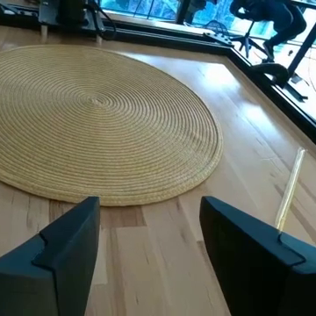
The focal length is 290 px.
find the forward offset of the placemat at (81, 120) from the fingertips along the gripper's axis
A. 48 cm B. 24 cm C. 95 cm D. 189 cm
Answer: B
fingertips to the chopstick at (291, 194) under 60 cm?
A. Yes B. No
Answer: A
